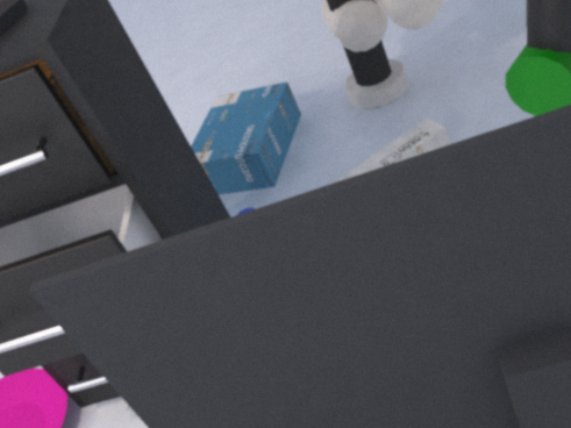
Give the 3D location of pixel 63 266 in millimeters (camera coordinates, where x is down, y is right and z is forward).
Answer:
(54, -228, 730)

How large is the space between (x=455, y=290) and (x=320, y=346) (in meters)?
0.10

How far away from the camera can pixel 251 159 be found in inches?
47.15

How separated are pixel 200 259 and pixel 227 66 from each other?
1.29 meters

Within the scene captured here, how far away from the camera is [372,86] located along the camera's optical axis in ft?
4.22

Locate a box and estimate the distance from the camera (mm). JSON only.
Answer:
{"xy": [247, 137], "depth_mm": 1233}

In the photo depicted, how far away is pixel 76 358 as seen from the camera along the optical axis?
923mm

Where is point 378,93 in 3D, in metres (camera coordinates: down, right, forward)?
(-0.216, 0.167, 1.271)

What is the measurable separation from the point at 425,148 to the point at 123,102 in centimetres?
50.9

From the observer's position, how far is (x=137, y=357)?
19.11 inches

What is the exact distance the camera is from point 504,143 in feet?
1.27

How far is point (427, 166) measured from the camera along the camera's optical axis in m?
0.40

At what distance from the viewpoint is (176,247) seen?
1.394ft

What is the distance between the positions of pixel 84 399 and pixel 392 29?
38.06 inches

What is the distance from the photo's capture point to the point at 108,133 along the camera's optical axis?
0.73m
